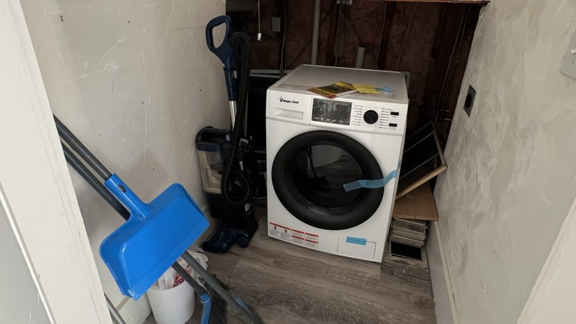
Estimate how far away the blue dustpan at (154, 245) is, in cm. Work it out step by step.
Edges: (124, 183), (125, 296)
Physical size ~ 29.7 cm
Size in pixels = sqrt((125 - 124)**2 + (296 - 183)**2) = 113 px
Focal length ~ 320 px
Depth = focal length * physical size / size in pixels = 320 * 29.7 / 113 = 84.1 cm
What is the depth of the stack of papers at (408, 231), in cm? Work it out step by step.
Edges: (390, 230), (426, 234)
Physical size ~ 18.3 cm
Size in pixels = sqrt((426 - 390)**2 + (234 - 230)**2) = 36 px
Depth = focal length * physical size / size in pixels = 320 * 18.3 / 36 = 162.7 cm
